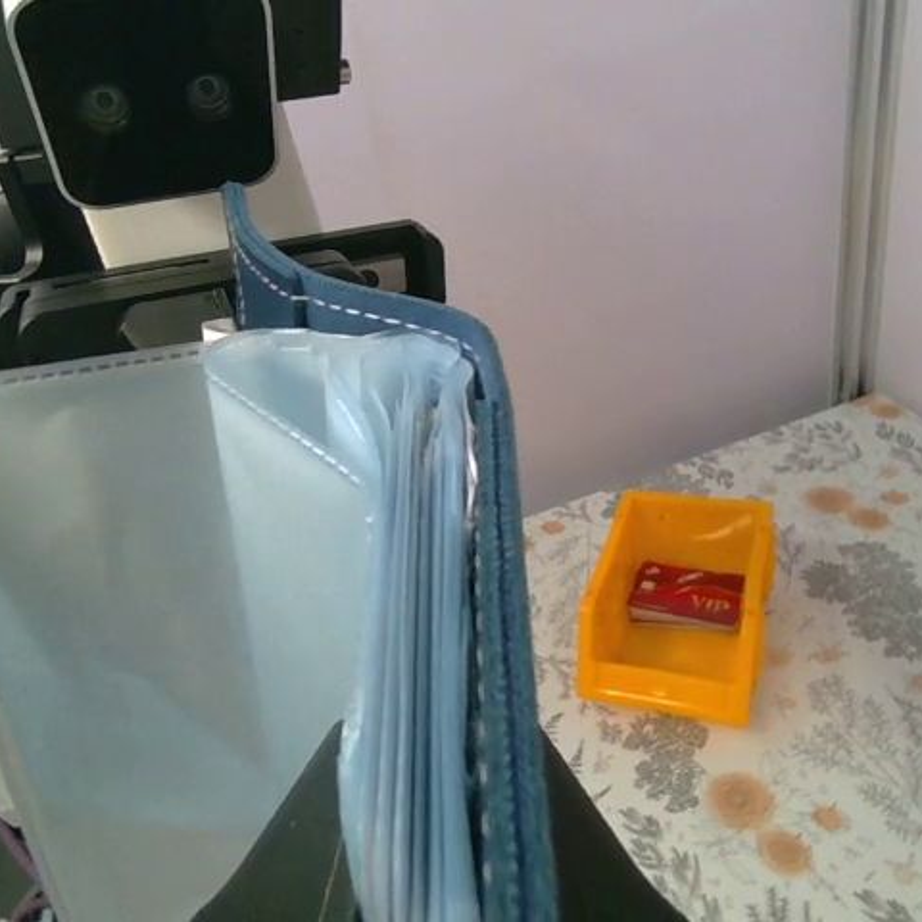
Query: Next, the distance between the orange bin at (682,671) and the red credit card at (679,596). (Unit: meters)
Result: 0.066
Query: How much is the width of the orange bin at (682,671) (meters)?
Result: 0.123
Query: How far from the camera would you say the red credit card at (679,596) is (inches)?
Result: 26.4
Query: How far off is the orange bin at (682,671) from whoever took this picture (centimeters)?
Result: 63.0
